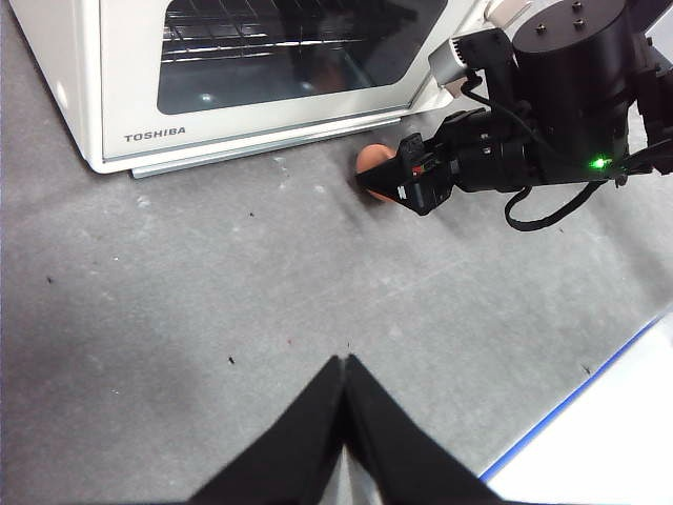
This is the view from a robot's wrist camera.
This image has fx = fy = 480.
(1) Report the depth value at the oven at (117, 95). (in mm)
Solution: Around 274 millimetres
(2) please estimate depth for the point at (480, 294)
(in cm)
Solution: Around 43.7 centimetres
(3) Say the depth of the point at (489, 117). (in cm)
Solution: Around 34.4 centimetres
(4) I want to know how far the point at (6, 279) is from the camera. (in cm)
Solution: Around 29.1 centimetres
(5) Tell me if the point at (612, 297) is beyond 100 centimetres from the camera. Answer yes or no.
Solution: No
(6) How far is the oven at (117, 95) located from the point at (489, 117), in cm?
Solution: Around 24.4 centimetres
